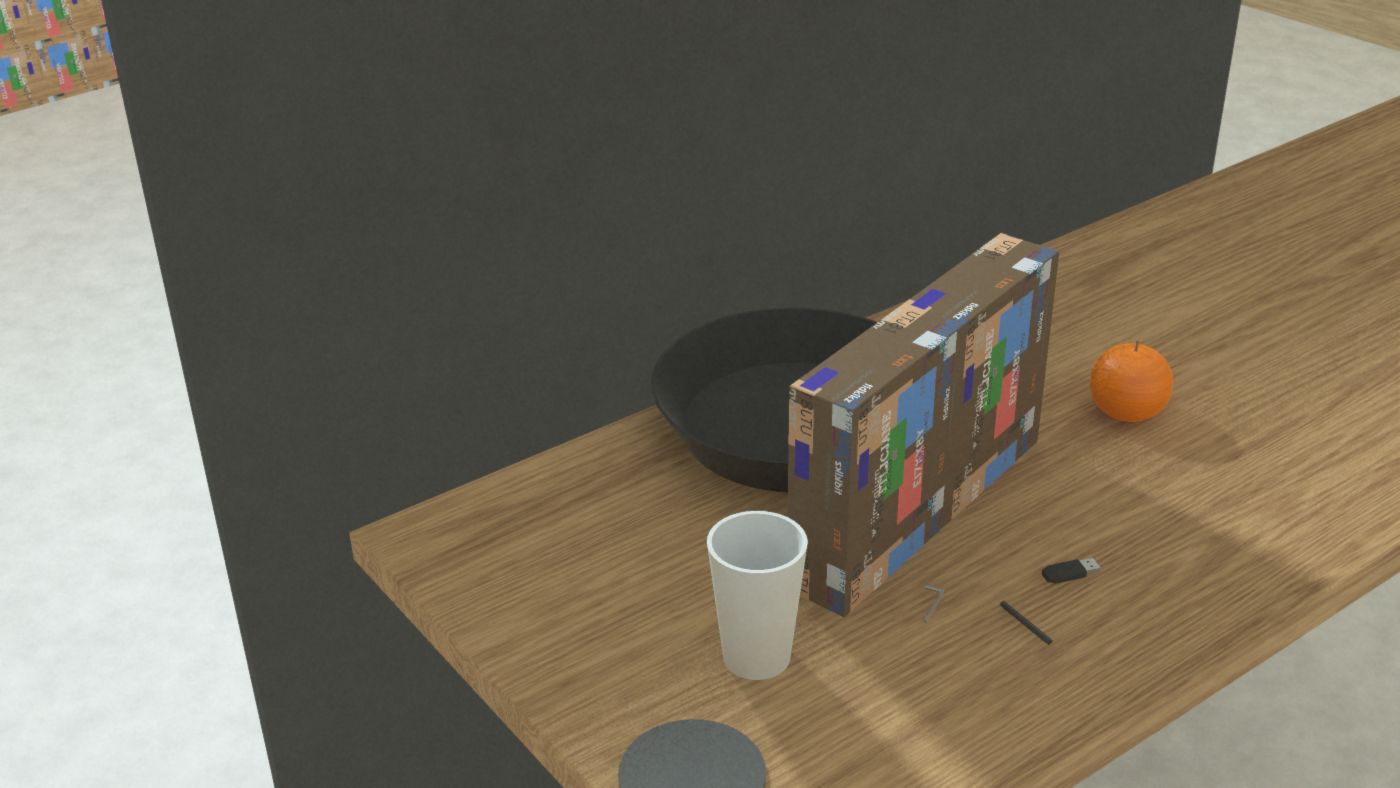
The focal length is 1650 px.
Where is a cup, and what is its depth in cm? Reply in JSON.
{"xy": [757, 594], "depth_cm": 107.4}
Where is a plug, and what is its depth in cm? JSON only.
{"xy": [1070, 570], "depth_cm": 120.6}
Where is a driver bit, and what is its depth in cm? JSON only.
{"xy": [1026, 622], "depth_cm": 116.4}
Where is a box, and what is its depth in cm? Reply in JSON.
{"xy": [918, 418], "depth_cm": 116.3}
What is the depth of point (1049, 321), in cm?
129.2
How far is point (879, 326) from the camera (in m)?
1.171
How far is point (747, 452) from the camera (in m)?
1.346
